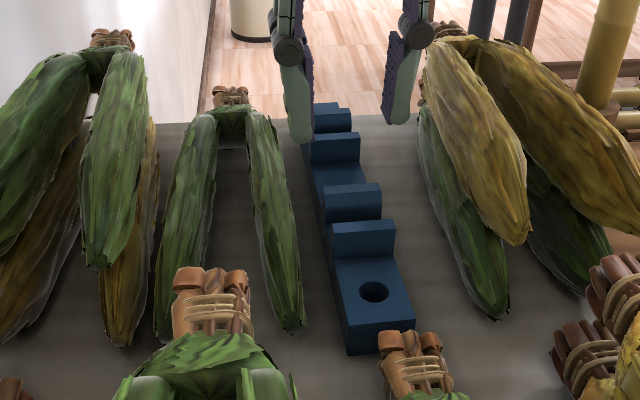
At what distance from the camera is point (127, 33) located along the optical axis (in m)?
0.411

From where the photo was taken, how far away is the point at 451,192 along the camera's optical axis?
0.333m

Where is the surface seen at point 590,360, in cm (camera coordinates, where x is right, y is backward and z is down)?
(11.0, -24.5, 6.5)

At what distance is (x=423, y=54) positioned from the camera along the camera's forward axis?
8.215 feet

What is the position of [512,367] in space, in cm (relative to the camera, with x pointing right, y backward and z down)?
(9.1, -28.3, 7.9)

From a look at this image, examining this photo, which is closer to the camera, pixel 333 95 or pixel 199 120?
pixel 199 120

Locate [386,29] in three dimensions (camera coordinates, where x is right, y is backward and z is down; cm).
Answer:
(30.3, -273.9, -77.8)

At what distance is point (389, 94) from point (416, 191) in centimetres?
9.3

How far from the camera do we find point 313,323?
0.304 metres

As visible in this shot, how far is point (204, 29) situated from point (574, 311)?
7.393 ft

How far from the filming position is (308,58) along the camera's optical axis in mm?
291

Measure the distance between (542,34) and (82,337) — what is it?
2.779 meters

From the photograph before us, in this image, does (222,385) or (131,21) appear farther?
(131,21)

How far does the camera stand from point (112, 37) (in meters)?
0.403

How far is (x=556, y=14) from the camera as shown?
2928 mm

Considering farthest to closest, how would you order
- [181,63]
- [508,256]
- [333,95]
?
[333,95]
[181,63]
[508,256]

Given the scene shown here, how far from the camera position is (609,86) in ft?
1.216

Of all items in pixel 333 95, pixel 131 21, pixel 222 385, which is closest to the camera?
pixel 222 385

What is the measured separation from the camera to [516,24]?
1.106 m

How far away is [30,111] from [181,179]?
8.1 cm

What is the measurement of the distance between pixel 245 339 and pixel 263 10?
247.5 cm

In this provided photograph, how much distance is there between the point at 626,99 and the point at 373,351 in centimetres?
32.8

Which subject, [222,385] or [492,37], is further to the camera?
[492,37]
